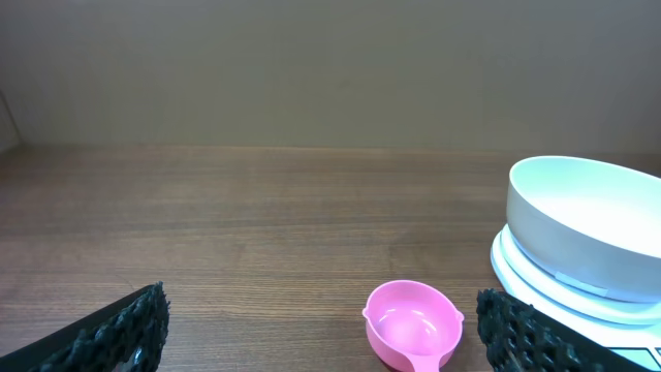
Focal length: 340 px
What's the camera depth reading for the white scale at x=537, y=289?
29.5 centimeters.
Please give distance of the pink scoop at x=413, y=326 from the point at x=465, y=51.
45.1 centimeters.
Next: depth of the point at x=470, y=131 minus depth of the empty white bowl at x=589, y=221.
26.4 centimeters.
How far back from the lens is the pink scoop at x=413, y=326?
28.4 centimeters.
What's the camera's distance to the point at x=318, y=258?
35.9 centimeters.
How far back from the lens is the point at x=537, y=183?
35.9 centimeters.
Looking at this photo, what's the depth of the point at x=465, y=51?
54.2 centimeters.
